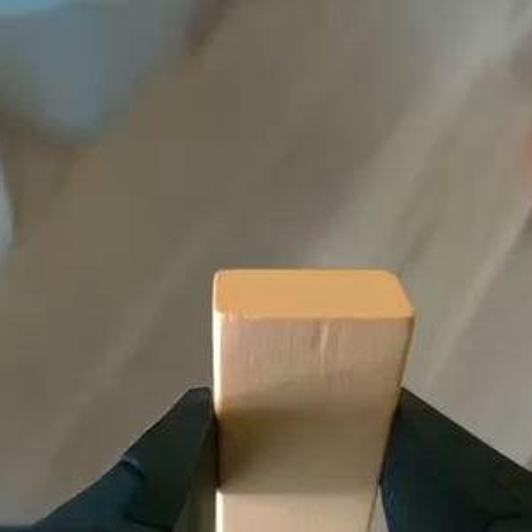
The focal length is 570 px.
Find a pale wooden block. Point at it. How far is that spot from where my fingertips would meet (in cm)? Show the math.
Where the fingertips would meet: at (298, 419), depth: about 11.0 cm
Pale wooden block: at (314, 326), depth: about 8.4 cm
Forward = object depth - fingertip depth = 8.4 - 11.0 = -2.6 cm
Right of the fingertips: about 0.0 cm
Down from the fingertips: about -1.8 cm
Distance = sqrt(forward^2 + right^2 + down^2) = sqrt((-2.6)^2 + 0.0^2 + (-1.8)^2) = 3.2 cm
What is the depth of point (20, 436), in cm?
17.4
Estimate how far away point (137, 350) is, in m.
0.183
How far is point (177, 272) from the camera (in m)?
0.188
